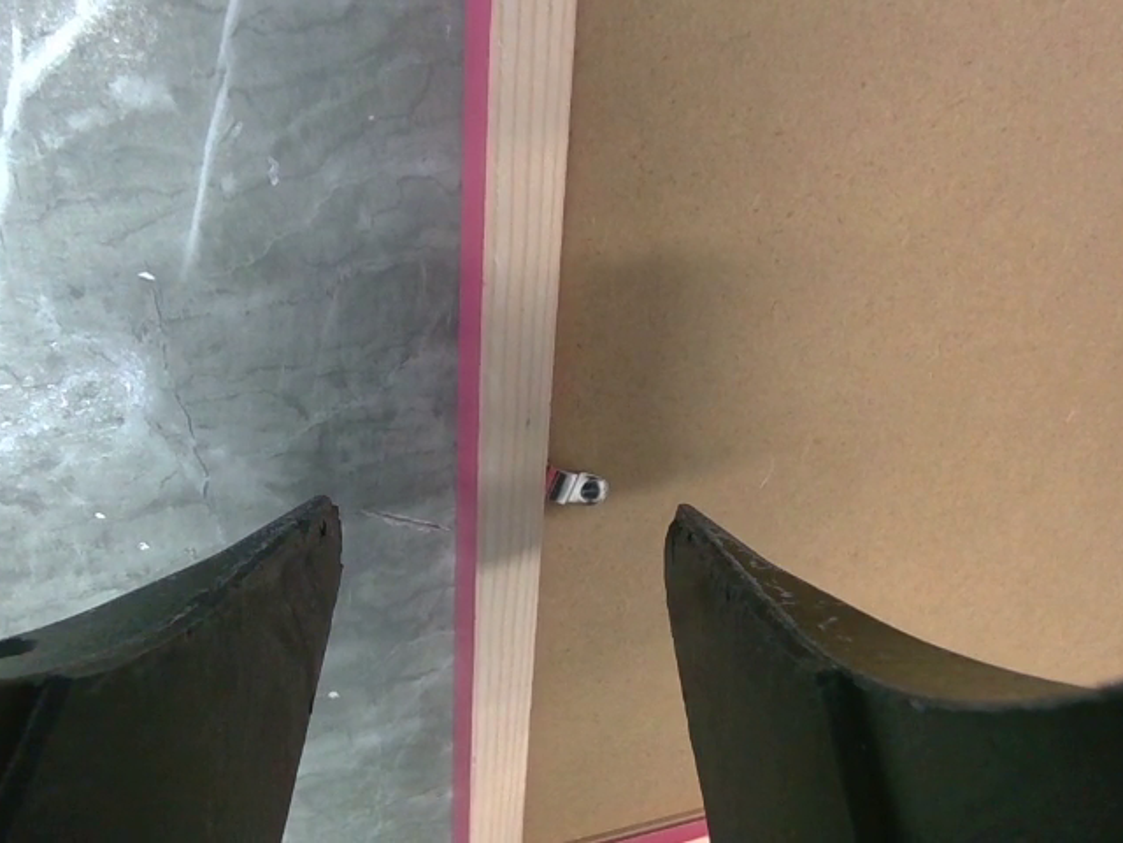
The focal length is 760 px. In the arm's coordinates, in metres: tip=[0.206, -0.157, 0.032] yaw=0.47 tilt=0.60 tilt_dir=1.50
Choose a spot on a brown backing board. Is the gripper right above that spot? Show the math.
Brown backing board: pixel (920, 317)
Going straight down, the gripper lands at: (482, 484)
Gap right in the picture ≈ 0.108 m
Gap up in the picture ≈ 0.029 m
Picture right, in the arm's axes = (cos(yaw), sin(yaw)) = (cos(0.47), sin(0.47)) = (0.892, 0.453)
Picture up, in the arm's axes = (-sin(yaw), cos(yaw)) = (-0.453, 0.892)
Move = gap right × picture right + gap up × picture up = 0.108 × (0.892, 0.453) + 0.029 × (-0.453, 0.892) = (0.083, 0.075) m
Goal = tip + move = (0.206, -0.157) + (0.083, 0.075) = (0.289, -0.082) m
Length of the move = √(0.083² + 0.075²) = 0.112 m
Lined up (within 0.02 m)? 0.112 ≥ 0.02, so no
